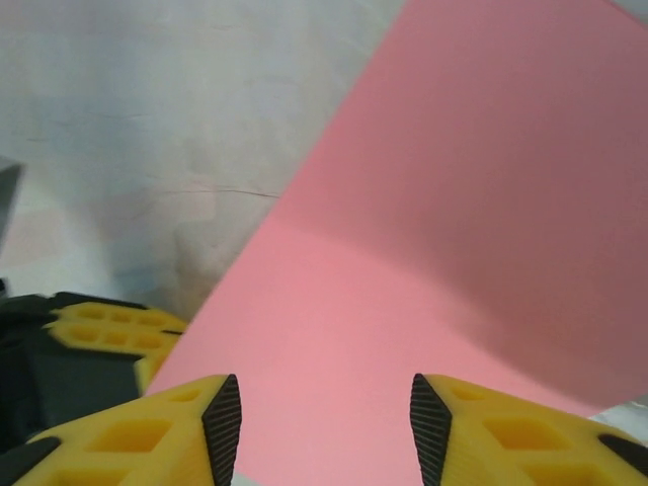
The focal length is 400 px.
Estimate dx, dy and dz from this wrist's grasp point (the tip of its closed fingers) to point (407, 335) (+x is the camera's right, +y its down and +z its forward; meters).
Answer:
(0.025, -0.008, 0.026)

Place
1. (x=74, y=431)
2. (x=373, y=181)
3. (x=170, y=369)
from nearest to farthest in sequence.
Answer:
(x=74, y=431) < (x=373, y=181) < (x=170, y=369)

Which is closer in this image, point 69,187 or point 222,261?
point 222,261

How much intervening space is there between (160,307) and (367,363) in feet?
0.402

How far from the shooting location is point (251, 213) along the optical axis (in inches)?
5.64

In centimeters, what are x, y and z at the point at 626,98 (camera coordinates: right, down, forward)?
(5.7, -2.7, 7.4)

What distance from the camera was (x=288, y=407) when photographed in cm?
16.4

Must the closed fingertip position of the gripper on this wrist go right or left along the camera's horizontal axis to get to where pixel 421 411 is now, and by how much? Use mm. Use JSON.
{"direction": "right", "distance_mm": 22}

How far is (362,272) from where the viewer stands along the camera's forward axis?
0.121 m

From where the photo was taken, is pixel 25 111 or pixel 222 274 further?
pixel 25 111

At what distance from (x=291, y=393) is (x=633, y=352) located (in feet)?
0.376

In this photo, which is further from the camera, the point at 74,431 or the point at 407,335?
the point at 407,335

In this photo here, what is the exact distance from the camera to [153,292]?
0.670 ft

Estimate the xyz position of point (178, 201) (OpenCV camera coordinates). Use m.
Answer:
(-0.059, -0.018, 0.168)

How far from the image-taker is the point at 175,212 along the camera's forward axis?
171mm

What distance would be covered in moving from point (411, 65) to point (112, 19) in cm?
13.1

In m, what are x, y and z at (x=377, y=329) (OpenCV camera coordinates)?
(0.018, 0.027, 0.125)

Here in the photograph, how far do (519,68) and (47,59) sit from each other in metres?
0.221

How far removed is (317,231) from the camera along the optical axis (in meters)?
0.127

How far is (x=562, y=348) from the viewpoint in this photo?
93 mm

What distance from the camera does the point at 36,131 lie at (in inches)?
9.09

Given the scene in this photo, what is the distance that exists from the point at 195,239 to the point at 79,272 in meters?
0.137

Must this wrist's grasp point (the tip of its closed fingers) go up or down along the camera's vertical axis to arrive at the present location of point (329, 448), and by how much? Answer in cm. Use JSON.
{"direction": "down", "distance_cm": 4.5}

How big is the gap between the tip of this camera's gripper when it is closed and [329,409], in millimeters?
62

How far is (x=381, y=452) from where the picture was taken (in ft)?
0.458

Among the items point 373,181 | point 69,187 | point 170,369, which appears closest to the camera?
point 373,181
